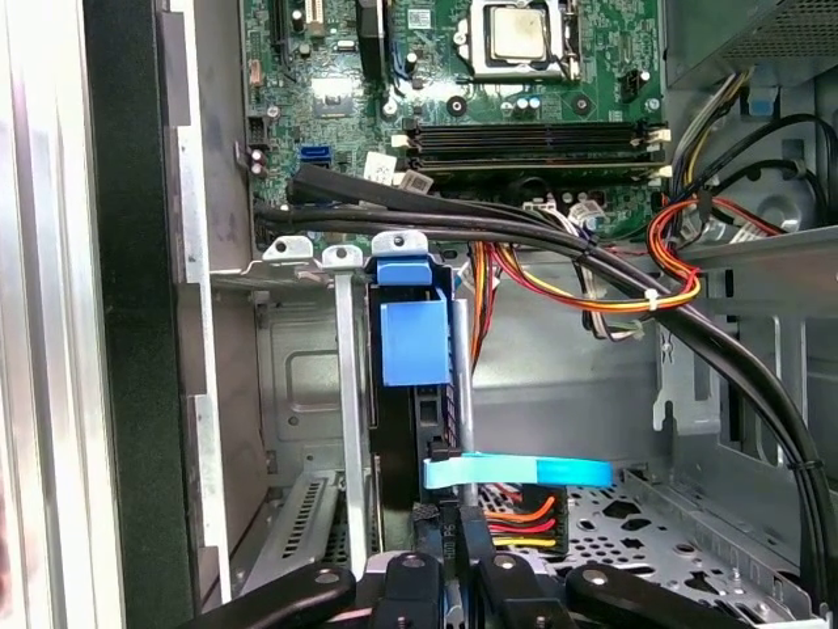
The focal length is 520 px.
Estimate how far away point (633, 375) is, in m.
0.330
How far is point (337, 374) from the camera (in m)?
0.312
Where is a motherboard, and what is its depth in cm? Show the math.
Position in the image: (513, 101)
Edge pixels: (248, 118), (663, 118)
Span in pixels = 663 - 248 = 415 px
Actual span ≈ 24.3 cm
Distance from the camera = focal length * actual span / span in pixels = 520 * 24.3 / 415 = 30.4 cm
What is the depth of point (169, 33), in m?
0.143
